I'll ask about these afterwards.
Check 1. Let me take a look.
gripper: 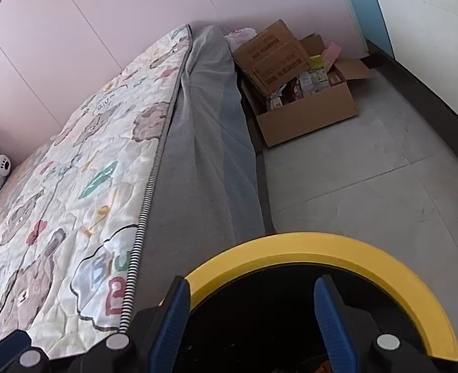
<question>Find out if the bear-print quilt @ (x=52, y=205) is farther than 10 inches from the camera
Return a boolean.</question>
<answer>true</answer>
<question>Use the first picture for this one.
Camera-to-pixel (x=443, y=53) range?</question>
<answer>24.3 inches</answer>
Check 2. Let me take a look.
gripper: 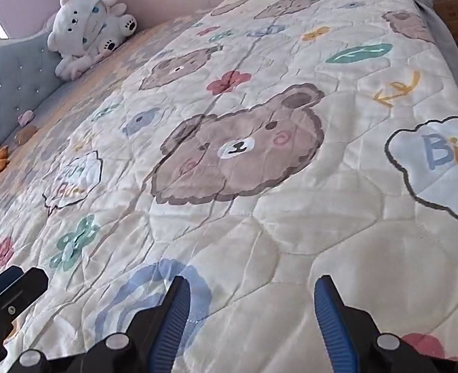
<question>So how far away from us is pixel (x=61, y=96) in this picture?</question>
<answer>62.1 inches</answer>
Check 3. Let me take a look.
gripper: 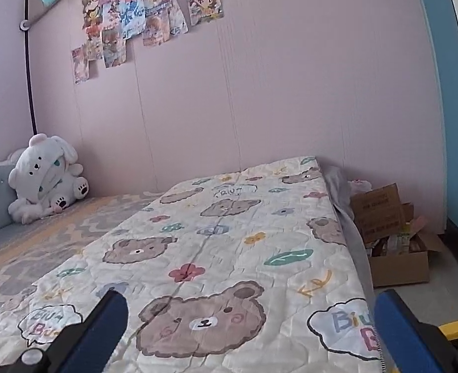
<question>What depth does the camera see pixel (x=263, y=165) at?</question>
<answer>69.4 inches</answer>
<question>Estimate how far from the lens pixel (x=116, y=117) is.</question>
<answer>79.4 inches</answer>
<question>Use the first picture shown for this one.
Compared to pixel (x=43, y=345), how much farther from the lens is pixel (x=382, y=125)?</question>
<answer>32.1 inches</answer>
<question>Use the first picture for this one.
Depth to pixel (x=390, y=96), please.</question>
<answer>47.3 inches</answer>
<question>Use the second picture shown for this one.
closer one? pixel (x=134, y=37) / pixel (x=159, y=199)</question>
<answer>pixel (x=159, y=199)</answer>
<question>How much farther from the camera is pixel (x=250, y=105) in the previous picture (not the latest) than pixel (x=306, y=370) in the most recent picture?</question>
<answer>4.0 inches</answer>
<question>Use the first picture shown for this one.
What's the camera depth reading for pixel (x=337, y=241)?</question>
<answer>9.4 inches</answer>
